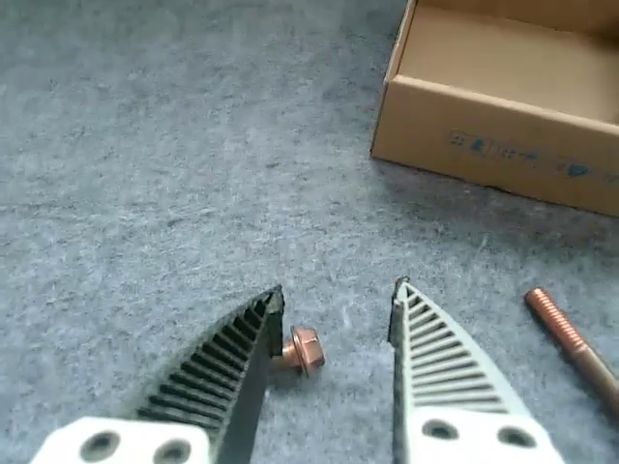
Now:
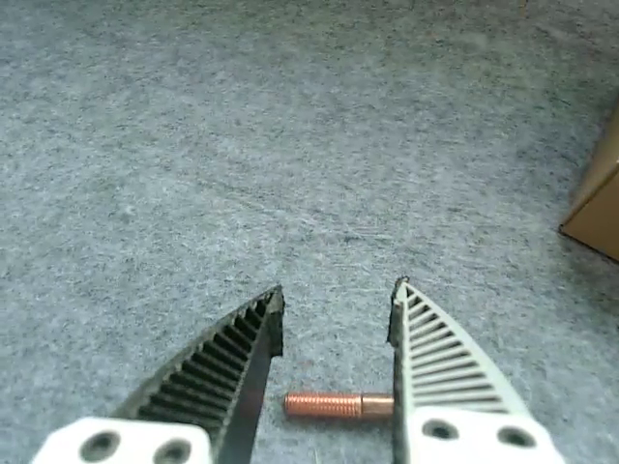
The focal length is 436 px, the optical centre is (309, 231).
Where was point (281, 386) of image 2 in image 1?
[125, 391]
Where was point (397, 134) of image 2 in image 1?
[204, 106]
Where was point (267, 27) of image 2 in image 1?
[45, 28]
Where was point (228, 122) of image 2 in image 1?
[20, 138]
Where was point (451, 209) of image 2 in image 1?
[268, 165]
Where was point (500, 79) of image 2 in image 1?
[297, 28]
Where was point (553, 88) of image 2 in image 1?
[348, 25]
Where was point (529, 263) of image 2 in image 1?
[349, 196]
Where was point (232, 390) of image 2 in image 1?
on the gripper
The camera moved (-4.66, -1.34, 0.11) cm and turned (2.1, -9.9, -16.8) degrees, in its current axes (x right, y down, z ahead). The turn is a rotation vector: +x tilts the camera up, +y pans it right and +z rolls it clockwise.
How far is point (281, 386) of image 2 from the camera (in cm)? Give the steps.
Match in image 1: (125, 391)
Lens distortion: small
With the camera's turn undone = (125, 391) rotated by (-2.1, 9.9, 16.8) degrees = (168, 352)
Parallax in x = 168 - 281 = -113 px
Pixels from centre = 168 - 309 = -141 px
Depth = (focal length * move right - pixels from centre * move ahead) / parallax = (436 * (-4.66) - (-141) * 0.11) / (-113) = (-2031.76 - (-15.51)) / (-113) = -2016.25 / (-113) = 17.8 cm
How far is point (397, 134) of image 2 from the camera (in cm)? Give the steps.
Match in image 1: (204, 106)
Lens distortion: small
With the camera's turn undone = (204, 106) rotated by (-2.1, 9.9, 16.8) degrees = (318, 112)
Parallax in x = 318 - 397 = -79 px
Pixels from centre = 318 - 309 = 9 px
Depth = (focal length * move right - pixels from centre * move ahead) / parallax = (436 * (-4.66) - 9 * 0.11) / (-79) = (-2031.76 - 0.99) / (-79) = -2032.75 / (-79) = 25.7 cm
